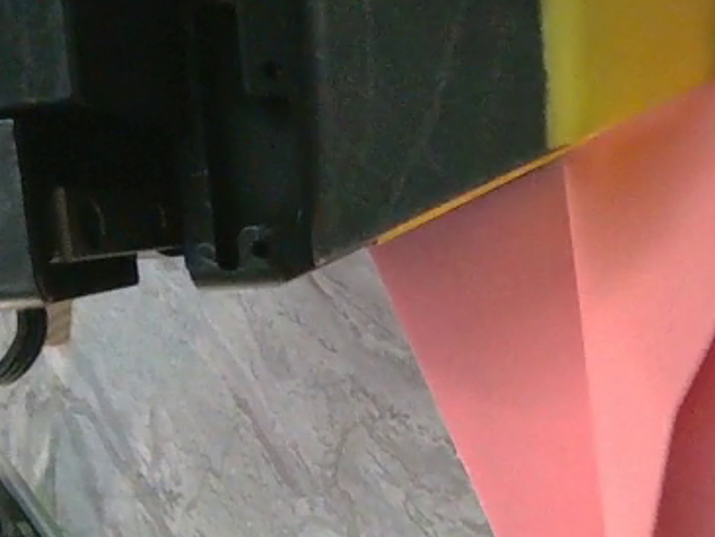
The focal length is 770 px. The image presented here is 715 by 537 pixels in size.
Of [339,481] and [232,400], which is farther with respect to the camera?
[232,400]

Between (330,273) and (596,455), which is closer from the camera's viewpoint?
(596,455)

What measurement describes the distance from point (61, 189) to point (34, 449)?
0.393 meters

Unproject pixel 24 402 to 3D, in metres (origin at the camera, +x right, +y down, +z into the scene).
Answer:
(-0.198, 0.080, 0.450)

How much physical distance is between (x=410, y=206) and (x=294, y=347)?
12.4 centimetres

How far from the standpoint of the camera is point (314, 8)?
0.346ft

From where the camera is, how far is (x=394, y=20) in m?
0.104

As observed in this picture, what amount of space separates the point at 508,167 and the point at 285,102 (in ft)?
0.110

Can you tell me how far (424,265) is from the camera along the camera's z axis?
0.590 feet

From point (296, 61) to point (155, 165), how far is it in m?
0.026

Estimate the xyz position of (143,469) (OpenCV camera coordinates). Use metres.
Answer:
(-0.088, 0.083, 0.312)

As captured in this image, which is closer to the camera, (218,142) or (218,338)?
(218,142)

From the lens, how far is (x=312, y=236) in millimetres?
111

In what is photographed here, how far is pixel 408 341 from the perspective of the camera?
184 millimetres

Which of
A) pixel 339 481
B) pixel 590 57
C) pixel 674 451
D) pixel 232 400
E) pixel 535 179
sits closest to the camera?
pixel 590 57

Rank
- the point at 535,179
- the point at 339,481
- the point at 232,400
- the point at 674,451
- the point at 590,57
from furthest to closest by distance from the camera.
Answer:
the point at 232,400
the point at 339,481
the point at 535,179
the point at 674,451
the point at 590,57

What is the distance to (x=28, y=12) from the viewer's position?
3.42 inches

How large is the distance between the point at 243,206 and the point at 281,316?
11.5 cm

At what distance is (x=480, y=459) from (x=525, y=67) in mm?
93

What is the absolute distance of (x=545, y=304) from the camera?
152mm

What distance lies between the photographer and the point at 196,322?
27.3 cm

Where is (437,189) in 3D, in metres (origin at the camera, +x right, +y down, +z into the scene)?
(0.011, -0.011, 0.105)

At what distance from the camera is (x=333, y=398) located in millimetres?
208
